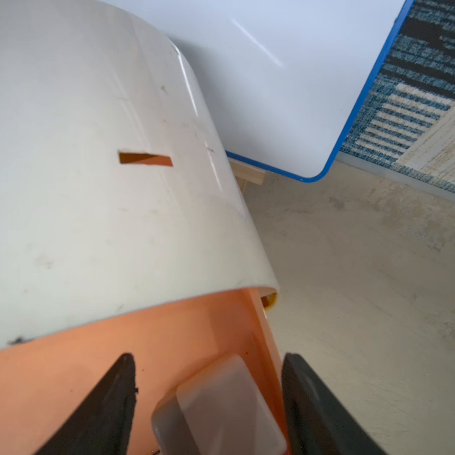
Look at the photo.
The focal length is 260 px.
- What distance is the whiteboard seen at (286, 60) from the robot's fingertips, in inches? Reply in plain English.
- The fingertips are 9.8 in from the whiteboard seen at (286, 60).
